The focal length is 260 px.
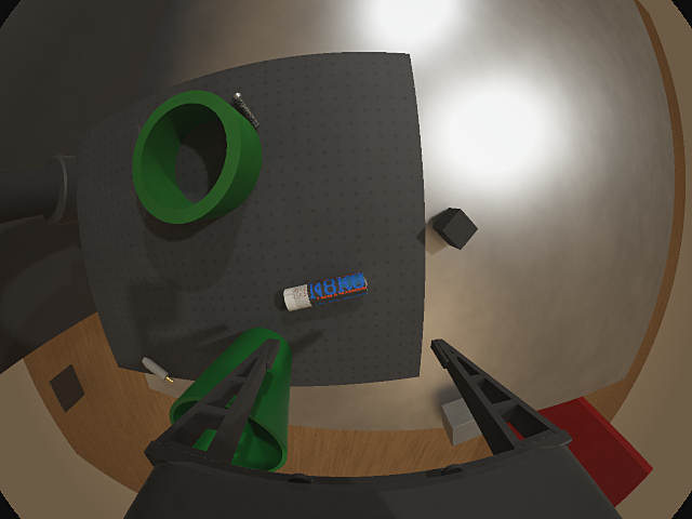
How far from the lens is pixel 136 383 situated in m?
1.34

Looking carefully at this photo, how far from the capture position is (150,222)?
19.6 cm

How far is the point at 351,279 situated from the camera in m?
0.20

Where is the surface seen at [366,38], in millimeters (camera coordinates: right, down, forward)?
(18, -194, 169)

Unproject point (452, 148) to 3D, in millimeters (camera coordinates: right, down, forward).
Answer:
(90, -94, 194)

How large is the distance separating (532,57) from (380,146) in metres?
0.22

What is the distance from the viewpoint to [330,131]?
18.7cm

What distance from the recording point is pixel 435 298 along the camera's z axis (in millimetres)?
223

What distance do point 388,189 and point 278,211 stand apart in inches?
3.52

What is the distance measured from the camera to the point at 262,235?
20.4cm

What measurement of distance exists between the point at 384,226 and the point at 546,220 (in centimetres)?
17.7

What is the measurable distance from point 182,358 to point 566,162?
1.543 feet

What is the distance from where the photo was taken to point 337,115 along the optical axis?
184 mm

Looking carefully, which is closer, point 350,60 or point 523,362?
point 350,60

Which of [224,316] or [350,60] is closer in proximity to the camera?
[350,60]

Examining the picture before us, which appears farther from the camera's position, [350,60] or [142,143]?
[350,60]

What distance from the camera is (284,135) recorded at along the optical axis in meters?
0.19
